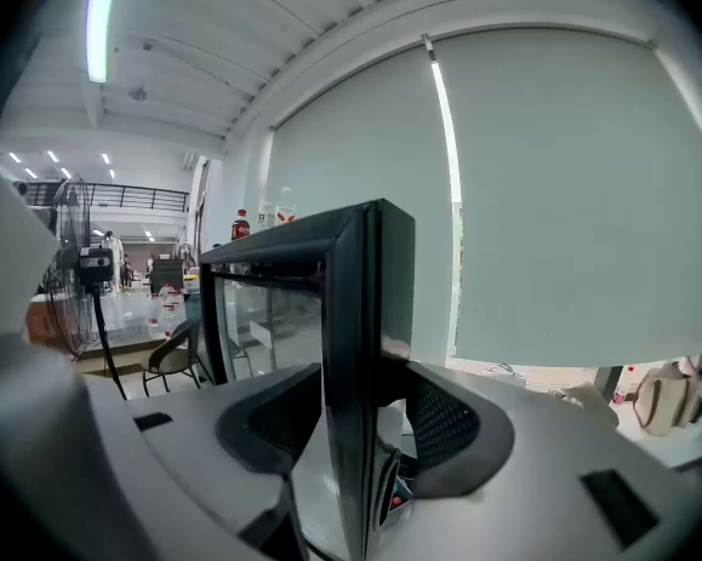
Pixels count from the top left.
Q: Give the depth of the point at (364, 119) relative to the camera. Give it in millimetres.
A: ~974 millimetres
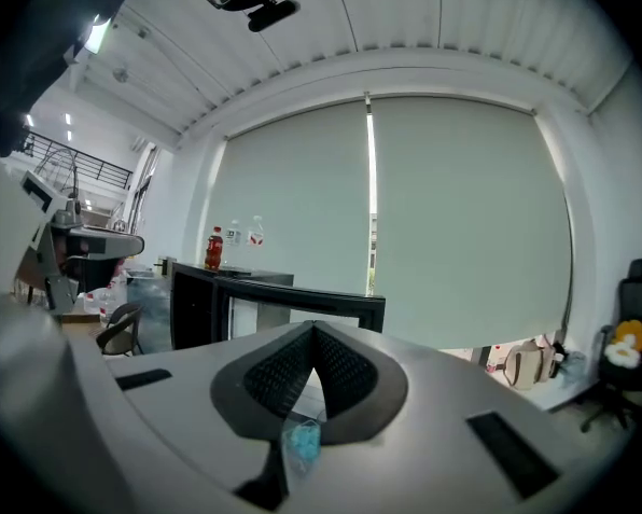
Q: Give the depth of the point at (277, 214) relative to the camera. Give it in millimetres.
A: ~1266 millimetres
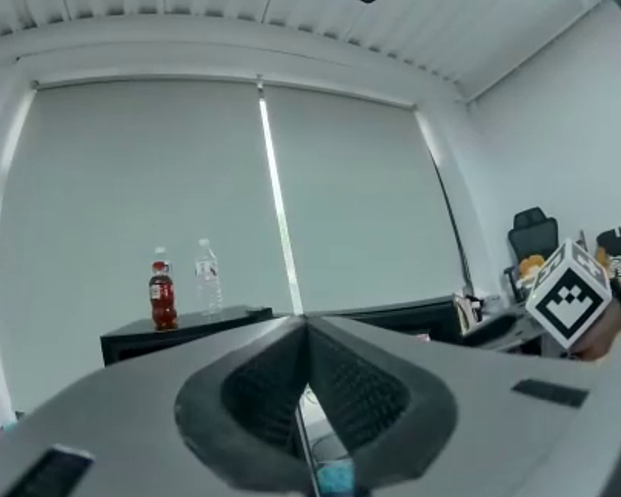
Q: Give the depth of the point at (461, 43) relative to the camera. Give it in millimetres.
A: ~1624 millimetres
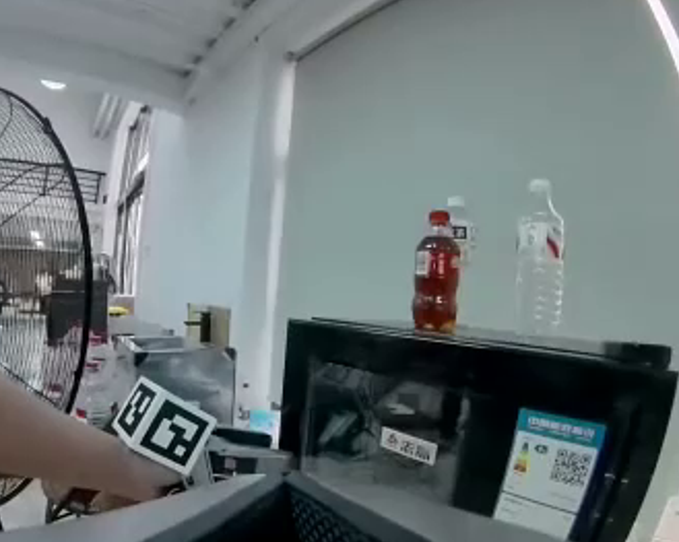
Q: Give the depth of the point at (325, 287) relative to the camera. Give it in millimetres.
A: ~1476 millimetres
